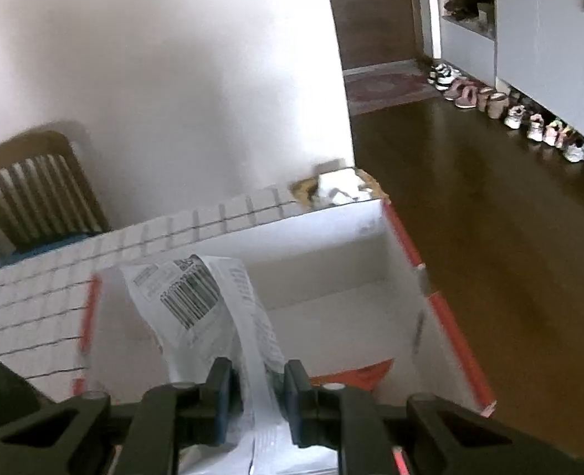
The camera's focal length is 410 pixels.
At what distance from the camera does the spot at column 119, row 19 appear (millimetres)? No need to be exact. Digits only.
892
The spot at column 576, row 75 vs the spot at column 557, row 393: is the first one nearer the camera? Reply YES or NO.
NO
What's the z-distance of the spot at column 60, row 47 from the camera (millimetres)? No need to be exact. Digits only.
888
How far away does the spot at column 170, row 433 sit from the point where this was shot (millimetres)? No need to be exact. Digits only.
69
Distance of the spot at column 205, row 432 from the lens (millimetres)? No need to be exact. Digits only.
88
